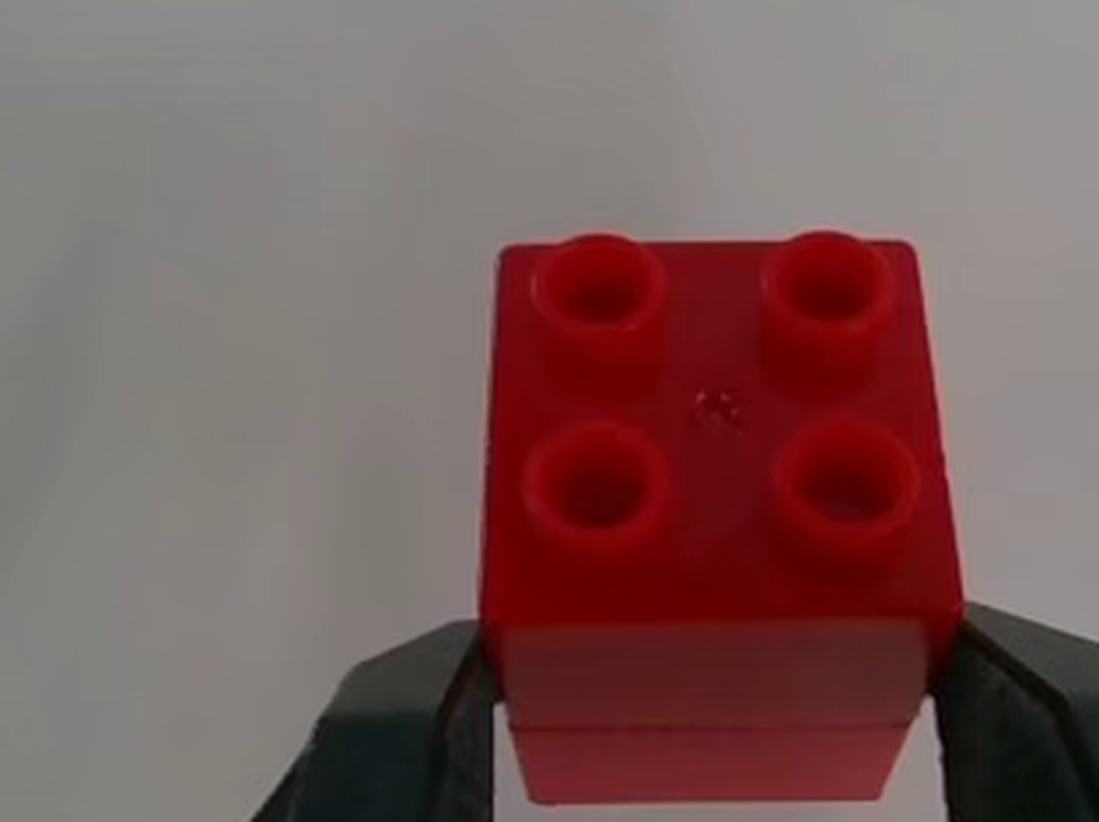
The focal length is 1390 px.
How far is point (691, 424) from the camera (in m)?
0.09
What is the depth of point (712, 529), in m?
0.09
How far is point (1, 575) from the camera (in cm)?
20.2
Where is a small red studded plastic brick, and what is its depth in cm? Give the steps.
Location: (719, 512)
Edges: (483, 521), (952, 514)
Span in pixels = √((952 - 483)² + (521 - 514)²) = 469 px
True span ≈ 3.1 cm
Distance = focal length · true span / span in pixels = 1390 · 3.1 / 469 = 9.2 cm
